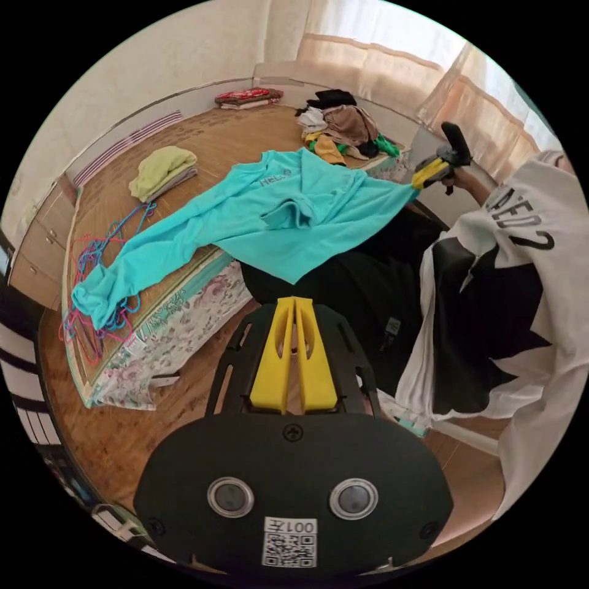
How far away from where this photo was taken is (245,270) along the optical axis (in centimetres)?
42.3

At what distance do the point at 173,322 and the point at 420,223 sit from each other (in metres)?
0.638

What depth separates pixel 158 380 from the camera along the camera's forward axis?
558 millimetres

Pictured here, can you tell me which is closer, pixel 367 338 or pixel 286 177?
pixel 367 338

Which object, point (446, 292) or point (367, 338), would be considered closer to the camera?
point (446, 292)

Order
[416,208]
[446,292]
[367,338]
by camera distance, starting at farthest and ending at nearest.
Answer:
[416,208] > [367,338] > [446,292]

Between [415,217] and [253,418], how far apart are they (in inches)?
18.83

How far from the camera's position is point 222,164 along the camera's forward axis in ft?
1.697

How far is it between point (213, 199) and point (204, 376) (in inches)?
31.09

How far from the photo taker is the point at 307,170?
0.469 meters

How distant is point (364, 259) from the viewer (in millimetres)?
275

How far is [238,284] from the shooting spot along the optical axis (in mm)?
507

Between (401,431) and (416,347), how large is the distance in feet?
0.703

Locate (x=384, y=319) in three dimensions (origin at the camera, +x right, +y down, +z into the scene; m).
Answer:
(0.126, 0.029, 0.231)

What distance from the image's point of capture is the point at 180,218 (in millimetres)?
370

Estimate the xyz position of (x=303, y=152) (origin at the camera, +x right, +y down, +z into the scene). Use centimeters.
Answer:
(2.1, -53.1, 49.5)

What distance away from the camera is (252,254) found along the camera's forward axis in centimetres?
33.7

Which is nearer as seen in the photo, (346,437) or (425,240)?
(346,437)

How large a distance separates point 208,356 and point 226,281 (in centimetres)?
55.1

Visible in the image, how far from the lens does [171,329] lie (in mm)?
366

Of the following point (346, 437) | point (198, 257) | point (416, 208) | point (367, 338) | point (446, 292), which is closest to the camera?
point (346, 437)

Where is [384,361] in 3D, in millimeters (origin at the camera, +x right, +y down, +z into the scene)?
(133, 95, 236)

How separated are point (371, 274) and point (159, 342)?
50.6 centimetres
